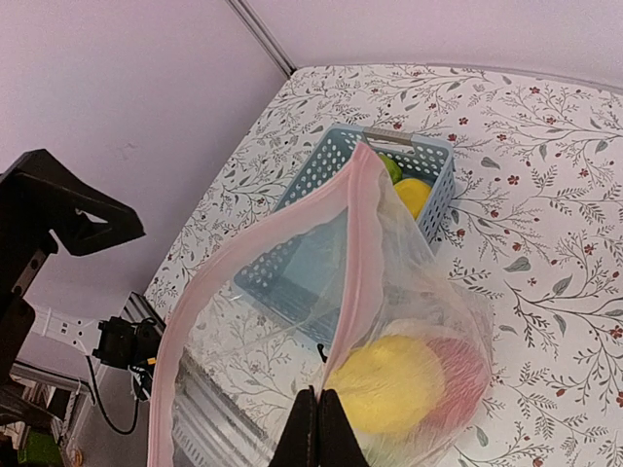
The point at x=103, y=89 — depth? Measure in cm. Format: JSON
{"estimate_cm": 55.1}
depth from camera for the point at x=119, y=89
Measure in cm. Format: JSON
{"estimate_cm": 57.6}
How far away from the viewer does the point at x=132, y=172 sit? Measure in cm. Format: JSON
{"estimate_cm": 65.7}
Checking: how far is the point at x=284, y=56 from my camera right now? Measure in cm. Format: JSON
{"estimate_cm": 83.1}
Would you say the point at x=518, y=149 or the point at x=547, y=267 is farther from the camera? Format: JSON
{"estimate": "point at x=518, y=149"}
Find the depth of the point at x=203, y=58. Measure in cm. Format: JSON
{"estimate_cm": 69.7}
